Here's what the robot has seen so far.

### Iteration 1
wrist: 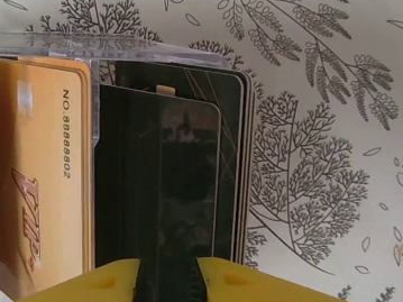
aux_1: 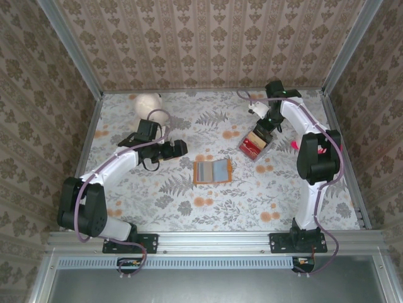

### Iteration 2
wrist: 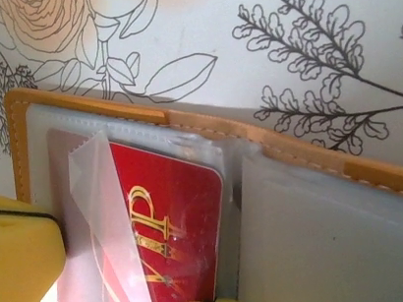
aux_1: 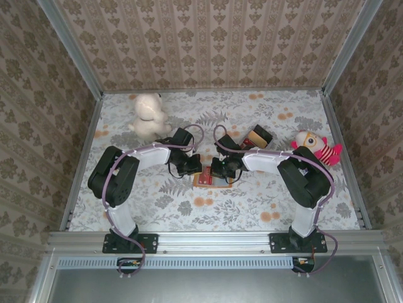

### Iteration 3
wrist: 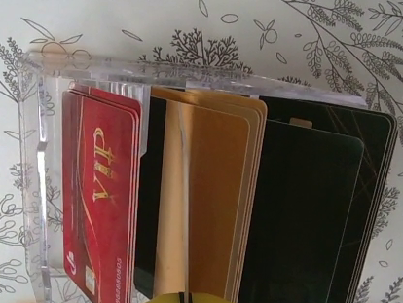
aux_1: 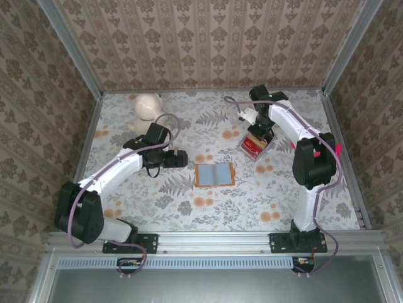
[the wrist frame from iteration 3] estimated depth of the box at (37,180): 16.9 centimetres
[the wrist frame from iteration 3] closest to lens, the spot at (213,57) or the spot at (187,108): The spot at (187,108)
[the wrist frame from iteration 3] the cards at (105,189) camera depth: 13.5 centimetres
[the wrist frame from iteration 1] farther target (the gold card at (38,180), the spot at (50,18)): The spot at (50,18)
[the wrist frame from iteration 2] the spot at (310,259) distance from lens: 7.1 centimetres
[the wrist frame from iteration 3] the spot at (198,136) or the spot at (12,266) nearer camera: The spot at (198,136)
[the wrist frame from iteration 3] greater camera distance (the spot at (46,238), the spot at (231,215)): The spot at (46,238)
